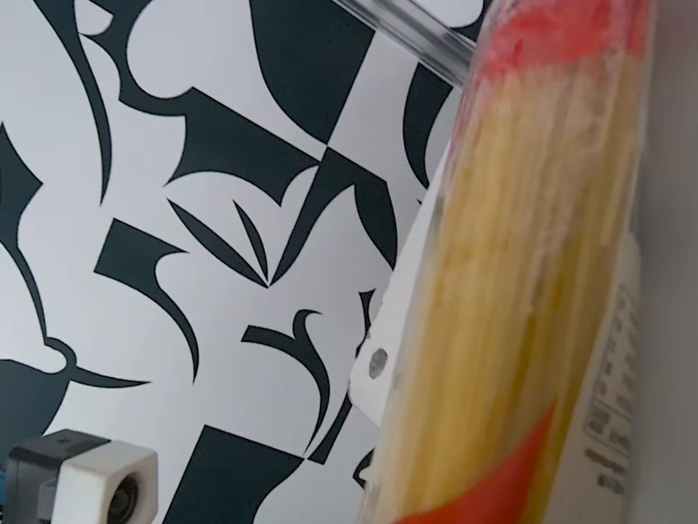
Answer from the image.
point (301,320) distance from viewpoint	62.3cm
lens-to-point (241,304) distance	59.7cm
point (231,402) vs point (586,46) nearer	point (586,46)
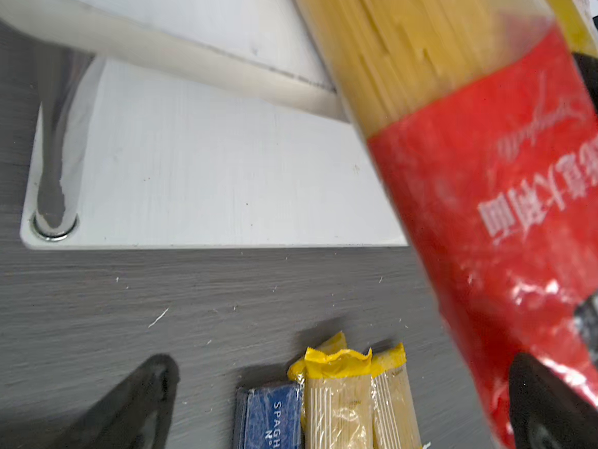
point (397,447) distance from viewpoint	50.3cm
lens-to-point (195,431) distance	39.4cm
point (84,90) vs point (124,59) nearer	point (124,59)
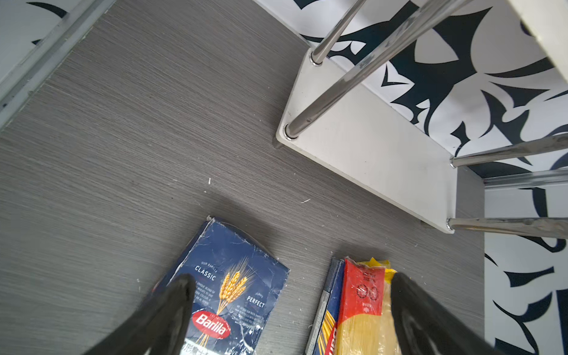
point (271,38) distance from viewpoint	44.0cm
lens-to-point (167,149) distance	32.8cm
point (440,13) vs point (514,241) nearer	point (440,13)
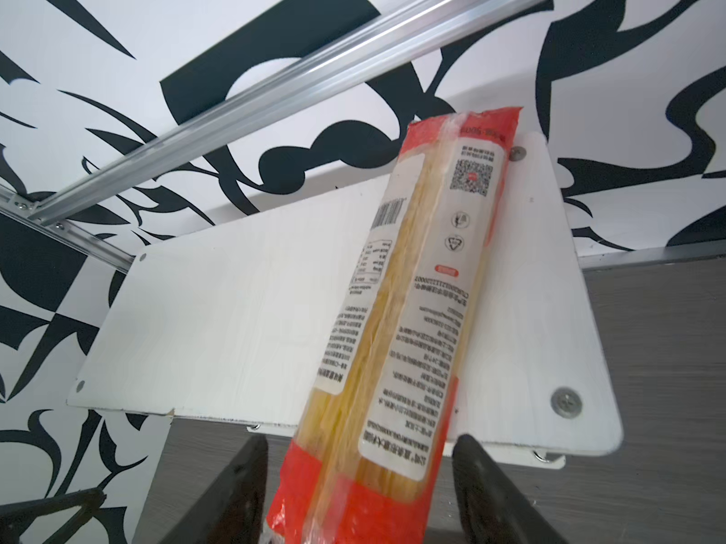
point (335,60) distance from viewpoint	29.2cm
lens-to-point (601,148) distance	35.5cm
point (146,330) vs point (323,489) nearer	point (323,489)
